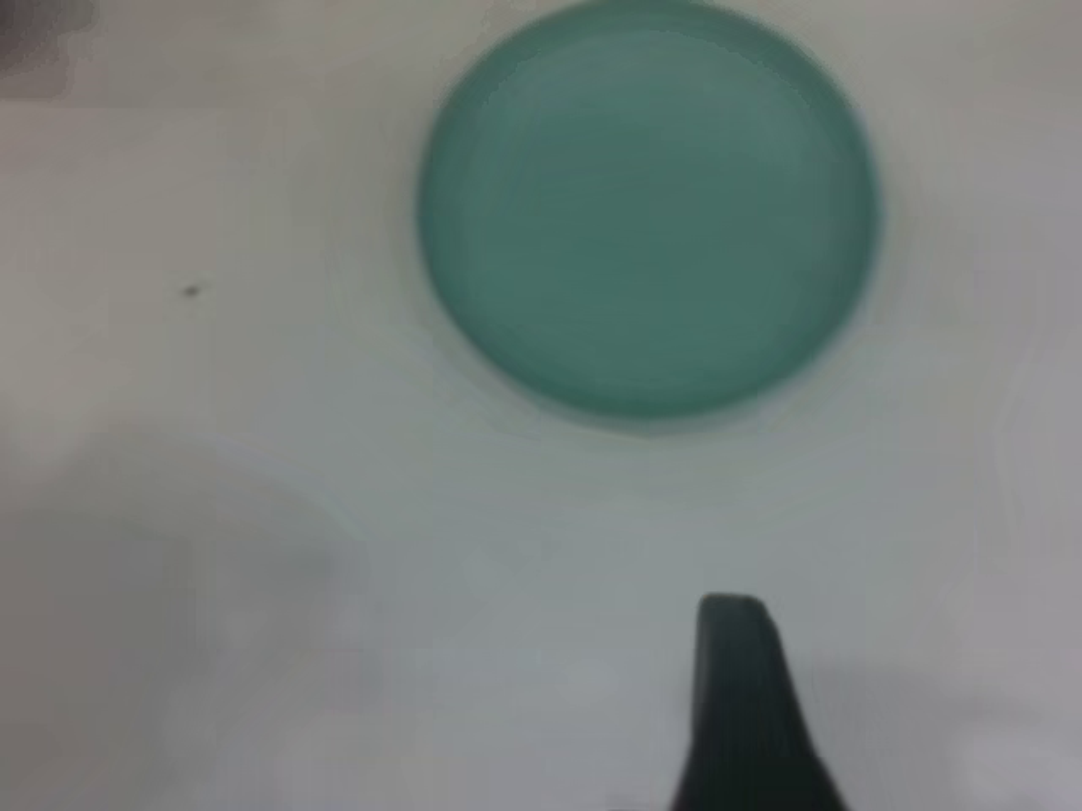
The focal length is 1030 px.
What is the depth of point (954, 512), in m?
0.429
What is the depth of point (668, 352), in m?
0.453
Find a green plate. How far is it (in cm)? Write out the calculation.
Position in the image: (648, 212)
Edges: (420, 208), (878, 208)
Size in pixels = 878 - 420 = 458 px
True size ≈ 20.6 cm
Distance = focal length * true size / size in pixels = 1030 * 20.6 / 458 = 46.3 cm
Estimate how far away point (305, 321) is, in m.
0.471
